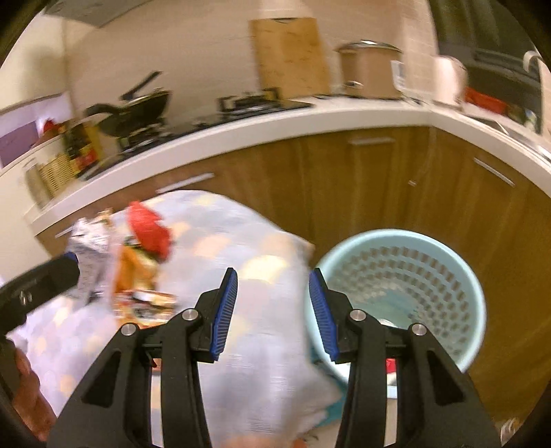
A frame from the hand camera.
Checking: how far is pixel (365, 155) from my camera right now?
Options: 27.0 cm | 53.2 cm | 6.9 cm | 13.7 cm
53.2 cm
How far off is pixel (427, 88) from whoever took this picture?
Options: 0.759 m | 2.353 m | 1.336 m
0.759 m
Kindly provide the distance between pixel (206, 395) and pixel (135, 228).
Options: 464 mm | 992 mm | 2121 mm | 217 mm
217 mm
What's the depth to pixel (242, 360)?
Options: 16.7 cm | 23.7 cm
16.7 cm
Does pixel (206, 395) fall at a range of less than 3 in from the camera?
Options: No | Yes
No
